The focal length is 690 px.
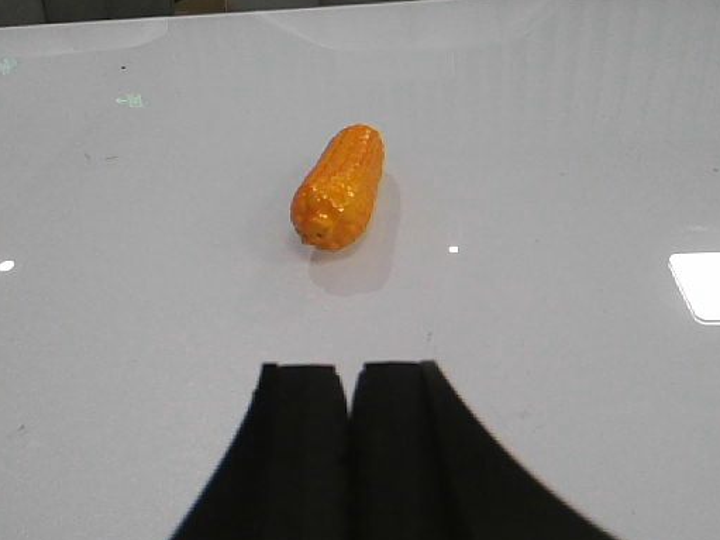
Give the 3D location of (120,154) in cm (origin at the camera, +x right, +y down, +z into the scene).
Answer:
(-19.5, -9.4, 55.5)

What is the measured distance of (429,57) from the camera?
0.68 m

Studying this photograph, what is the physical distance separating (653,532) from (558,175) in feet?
0.88

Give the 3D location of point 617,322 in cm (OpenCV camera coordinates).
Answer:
(13.0, 2.6, 35.9)

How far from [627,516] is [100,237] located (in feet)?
1.14

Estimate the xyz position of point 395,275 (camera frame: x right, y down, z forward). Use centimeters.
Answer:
(2.0, 0.3, 40.3)

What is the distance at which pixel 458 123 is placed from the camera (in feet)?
1.83

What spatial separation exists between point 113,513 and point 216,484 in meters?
0.23

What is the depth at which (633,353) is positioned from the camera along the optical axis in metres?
0.34

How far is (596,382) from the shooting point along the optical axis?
1.078 feet

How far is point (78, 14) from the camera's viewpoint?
1135 millimetres

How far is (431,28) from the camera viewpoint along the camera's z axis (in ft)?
2.48

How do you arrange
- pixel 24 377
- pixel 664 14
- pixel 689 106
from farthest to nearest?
pixel 664 14
pixel 689 106
pixel 24 377

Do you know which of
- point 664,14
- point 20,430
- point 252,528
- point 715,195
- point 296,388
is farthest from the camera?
point 664,14

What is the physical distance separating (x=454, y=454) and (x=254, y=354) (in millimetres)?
278

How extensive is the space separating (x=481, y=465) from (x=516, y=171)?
1.388 ft

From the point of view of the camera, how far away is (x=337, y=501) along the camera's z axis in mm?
84

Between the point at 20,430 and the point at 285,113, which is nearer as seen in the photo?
the point at 20,430

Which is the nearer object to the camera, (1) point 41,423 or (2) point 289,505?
(2) point 289,505

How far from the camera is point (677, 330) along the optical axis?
35.2cm

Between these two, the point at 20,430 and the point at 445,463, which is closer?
the point at 445,463

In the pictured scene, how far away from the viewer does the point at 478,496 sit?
0.263 feet
